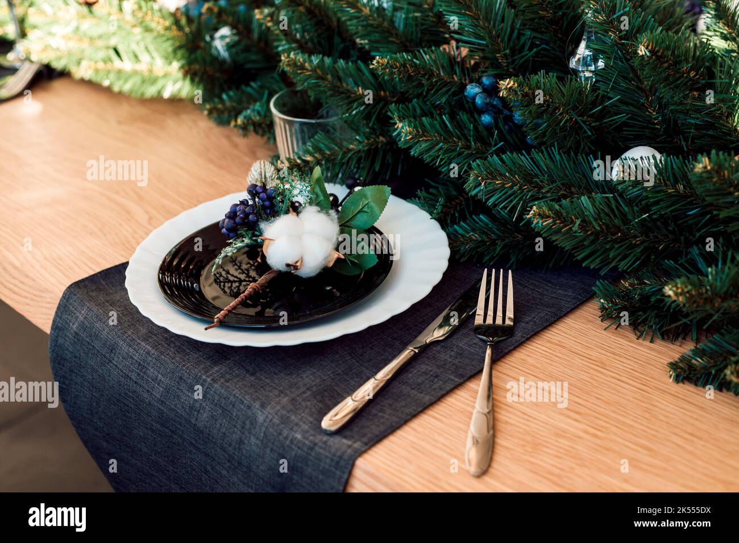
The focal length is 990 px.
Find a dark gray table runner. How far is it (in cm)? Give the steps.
Position in the image: (260, 385)
Endpoints: (68, 410), (589, 296)
Size in pixels = √((589 - 68)² + (410 - 296)²) = 533 px
Actual size ≈ 43.7 cm
Distance = focal length × actual size / size in pixels = 990 × 43.7 / 533 = 81.2 cm
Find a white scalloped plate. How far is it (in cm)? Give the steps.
Position in the image: (356, 317)
Endpoints: (128, 289), (445, 267)
Size in pixels = √((445 - 128)² + (289 - 267)²) = 318 px
Actual size ≈ 27.5 cm
Distance = focal length × actual size / size in pixels = 990 × 27.5 / 318 = 85.6 cm
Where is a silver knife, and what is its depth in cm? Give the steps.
Position in the image: (401, 360)
Endpoints: (324, 430), (479, 289)
Size in pixels = √((479 - 324)² + (430 - 289)²) = 210 px
Actual size ≈ 16.8 cm
Distance = focal length × actual size / size in pixels = 990 × 16.8 / 210 = 79.2 cm
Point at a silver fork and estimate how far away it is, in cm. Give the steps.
Position in the image: (485, 392)
Endpoints: (476, 476), (501, 270)
Size in pixels = √((501 - 476)² + (476 - 270)²) = 208 px
Actual size ≈ 15.4 cm
Distance = focal length × actual size / size in pixels = 990 × 15.4 / 208 = 73.3 cm
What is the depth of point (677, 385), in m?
0.765
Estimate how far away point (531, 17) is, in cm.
88.0
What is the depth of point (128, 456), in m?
0.886
